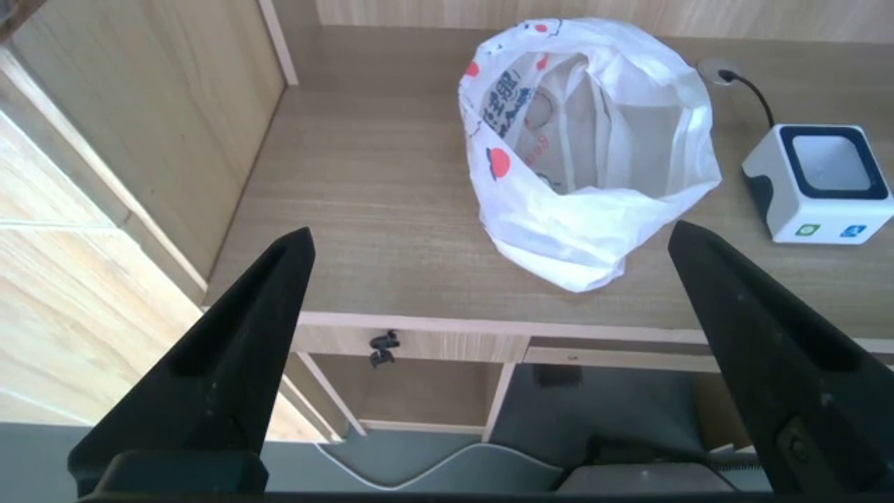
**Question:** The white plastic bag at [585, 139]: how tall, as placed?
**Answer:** Its top is 103 mm up.

